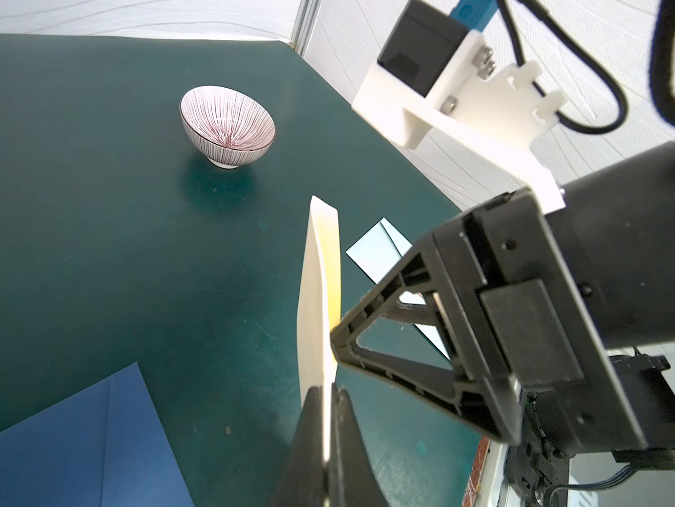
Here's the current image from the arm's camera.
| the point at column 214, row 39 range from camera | 20.9 inches |
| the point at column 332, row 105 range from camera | 23.0 inches |
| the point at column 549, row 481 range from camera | 12.5 inches |
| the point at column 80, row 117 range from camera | 12.4 inches |
